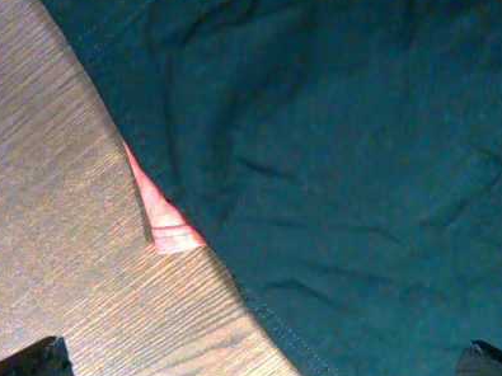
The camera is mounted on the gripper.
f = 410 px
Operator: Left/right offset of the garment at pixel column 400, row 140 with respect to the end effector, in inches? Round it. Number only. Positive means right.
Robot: 3
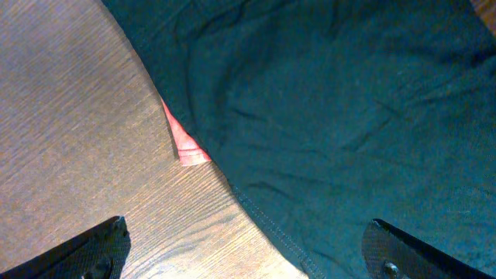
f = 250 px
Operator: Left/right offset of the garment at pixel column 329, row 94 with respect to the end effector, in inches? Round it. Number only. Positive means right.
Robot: 3
